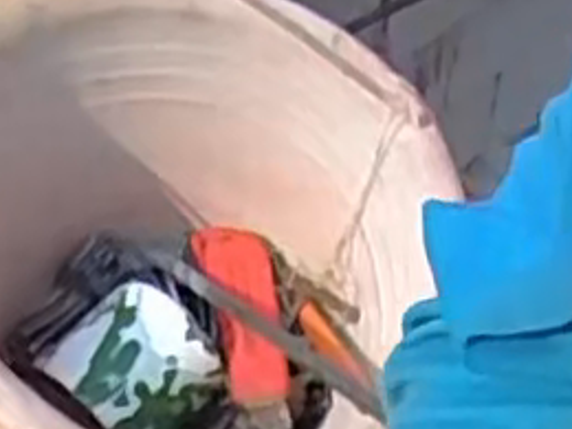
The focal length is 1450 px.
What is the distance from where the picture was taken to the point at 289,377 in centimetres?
67.9

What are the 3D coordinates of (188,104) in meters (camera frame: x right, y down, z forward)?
(-0.049, -0.055, 0.724)

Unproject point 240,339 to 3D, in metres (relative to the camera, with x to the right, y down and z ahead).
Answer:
(-0.021, 0.059, 0.692)

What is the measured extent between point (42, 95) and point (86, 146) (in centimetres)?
4.2

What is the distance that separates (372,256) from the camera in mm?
675

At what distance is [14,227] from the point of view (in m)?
0.739

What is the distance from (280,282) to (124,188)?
9.4cm

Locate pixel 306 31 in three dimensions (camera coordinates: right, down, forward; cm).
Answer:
(1.0, -8.4, 66.8)

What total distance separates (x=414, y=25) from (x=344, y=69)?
1.112 meters

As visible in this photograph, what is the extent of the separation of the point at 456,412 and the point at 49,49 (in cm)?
33.3

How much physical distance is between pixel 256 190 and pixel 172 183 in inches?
1.71

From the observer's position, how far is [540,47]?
1.993 metres

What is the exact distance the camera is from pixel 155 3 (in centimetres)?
68.2

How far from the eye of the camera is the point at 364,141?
67.9cm

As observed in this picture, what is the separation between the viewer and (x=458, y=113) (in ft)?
6.797

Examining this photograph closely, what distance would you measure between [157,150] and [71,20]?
9.5 cm

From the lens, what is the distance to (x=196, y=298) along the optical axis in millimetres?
730

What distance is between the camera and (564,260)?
37.7cm
